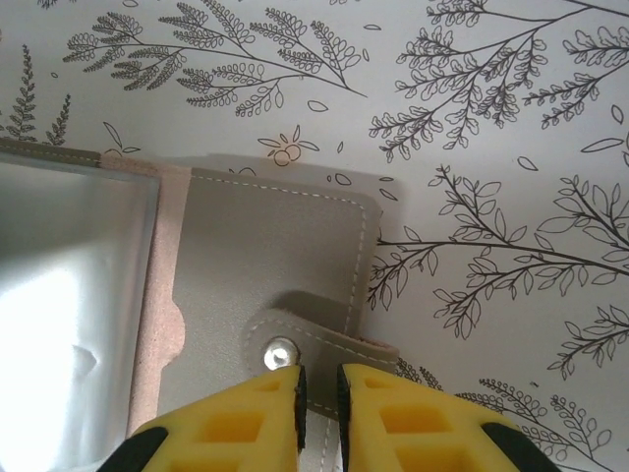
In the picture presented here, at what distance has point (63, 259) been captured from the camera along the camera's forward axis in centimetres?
11.8

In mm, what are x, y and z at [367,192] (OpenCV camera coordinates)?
(15, -13, 113)

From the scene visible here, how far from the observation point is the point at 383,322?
0.113 meters

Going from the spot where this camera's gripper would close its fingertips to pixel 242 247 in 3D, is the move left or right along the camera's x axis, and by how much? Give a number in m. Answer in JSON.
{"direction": "left", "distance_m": 0.023}

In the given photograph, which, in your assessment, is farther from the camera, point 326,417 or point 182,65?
point 182,65

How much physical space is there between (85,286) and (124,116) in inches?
2.34

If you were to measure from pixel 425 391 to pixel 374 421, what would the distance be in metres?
0.015

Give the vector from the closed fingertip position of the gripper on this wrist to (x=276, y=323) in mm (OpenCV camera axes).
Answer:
(-12, -12, 11)

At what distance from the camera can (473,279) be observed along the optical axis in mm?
106

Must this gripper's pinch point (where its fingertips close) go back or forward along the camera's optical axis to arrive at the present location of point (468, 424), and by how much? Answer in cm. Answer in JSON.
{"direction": "back", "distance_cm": 3.1}

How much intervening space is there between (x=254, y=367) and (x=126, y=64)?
111 millimetres

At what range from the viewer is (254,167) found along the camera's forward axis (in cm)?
12.1

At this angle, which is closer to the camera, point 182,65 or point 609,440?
point 609,440

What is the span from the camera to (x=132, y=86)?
132 mm

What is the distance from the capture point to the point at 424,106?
0.108m

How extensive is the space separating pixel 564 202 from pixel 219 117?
10.4cm

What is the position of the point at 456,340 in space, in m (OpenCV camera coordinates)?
(0.039, 0.030, 0.108)

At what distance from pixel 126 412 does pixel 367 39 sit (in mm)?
139

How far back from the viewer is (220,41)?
4.85 inches

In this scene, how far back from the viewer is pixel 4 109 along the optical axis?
0.146 m

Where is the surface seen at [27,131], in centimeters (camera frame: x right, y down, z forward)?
(-11.0, -4.0, 14.4)

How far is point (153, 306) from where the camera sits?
12.2 centimetres

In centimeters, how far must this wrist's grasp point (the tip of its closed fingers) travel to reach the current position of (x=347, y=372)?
1.2

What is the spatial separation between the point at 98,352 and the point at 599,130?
15.6 cm
